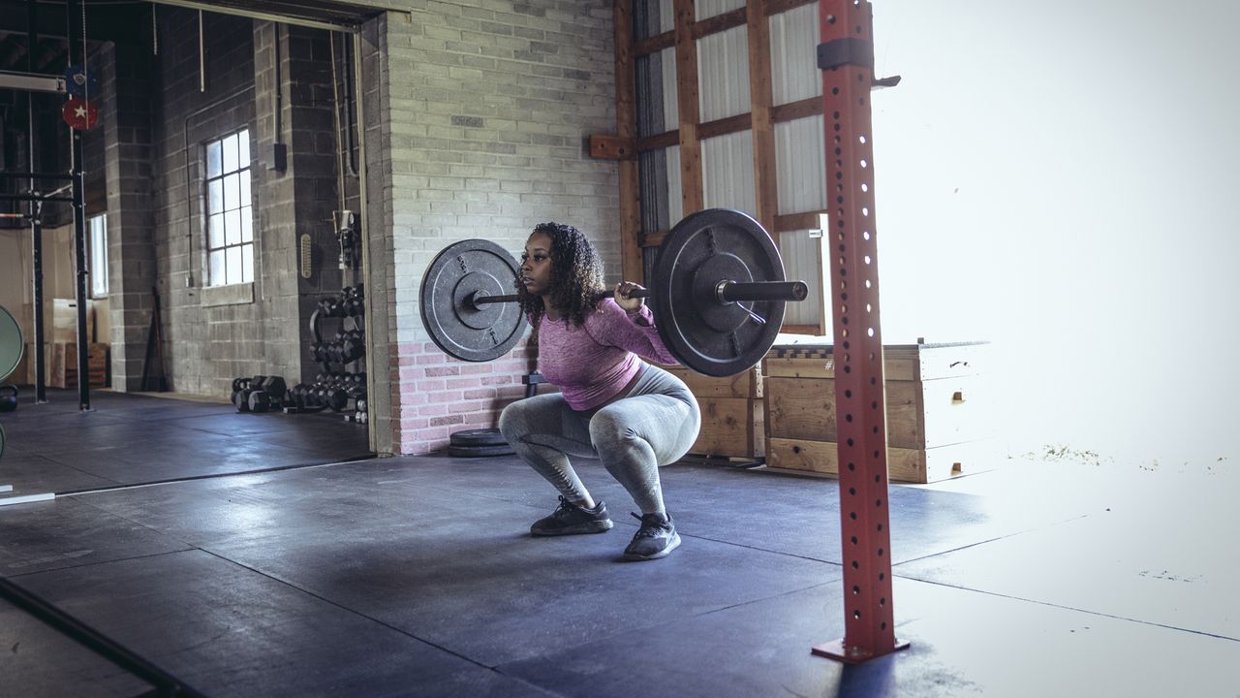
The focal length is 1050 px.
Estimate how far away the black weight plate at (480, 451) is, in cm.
622.3
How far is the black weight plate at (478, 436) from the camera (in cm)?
623.8
